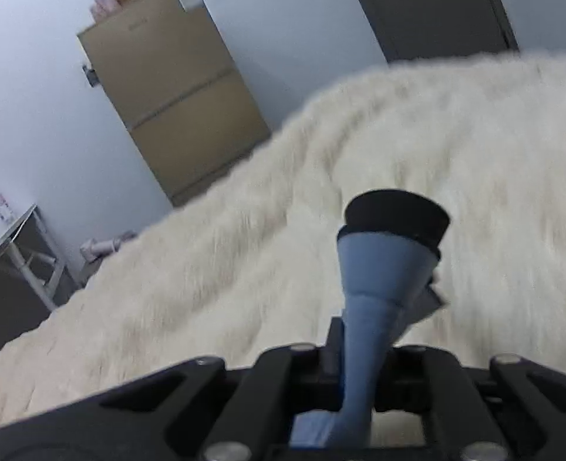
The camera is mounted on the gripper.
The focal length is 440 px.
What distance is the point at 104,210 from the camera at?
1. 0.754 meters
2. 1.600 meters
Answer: 2.
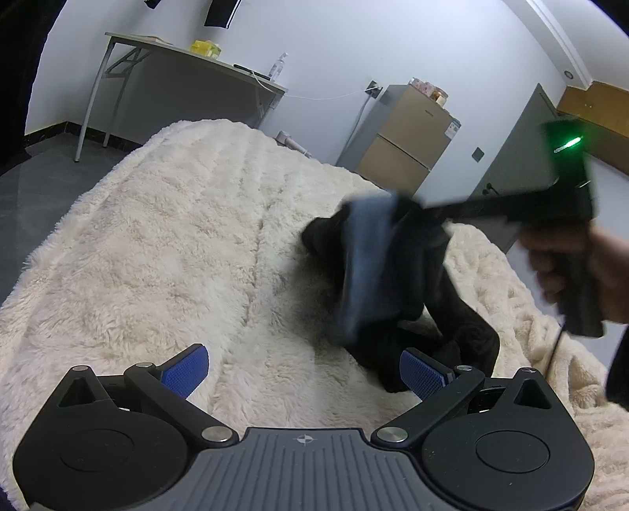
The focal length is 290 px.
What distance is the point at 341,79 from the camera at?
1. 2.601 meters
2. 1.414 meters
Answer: 2.
